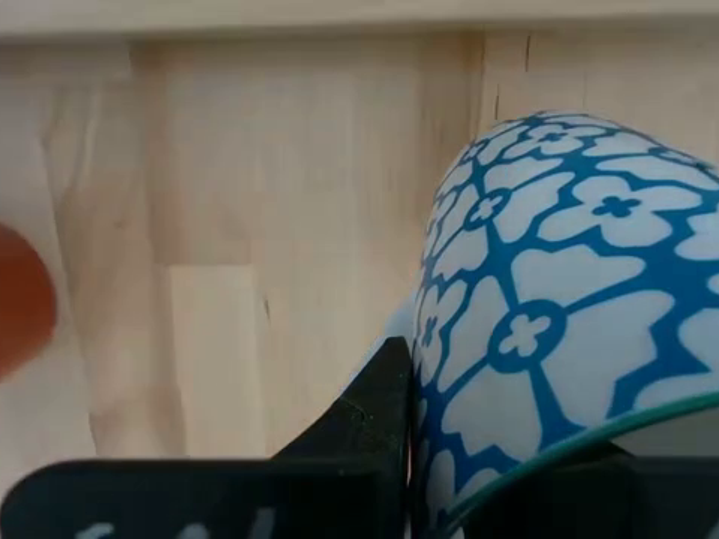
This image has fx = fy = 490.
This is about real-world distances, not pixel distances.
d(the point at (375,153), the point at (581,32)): 88 millimeters
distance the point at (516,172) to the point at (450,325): 38 millimeters
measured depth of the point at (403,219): 200 millimeters
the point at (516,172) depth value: 100 millimeters
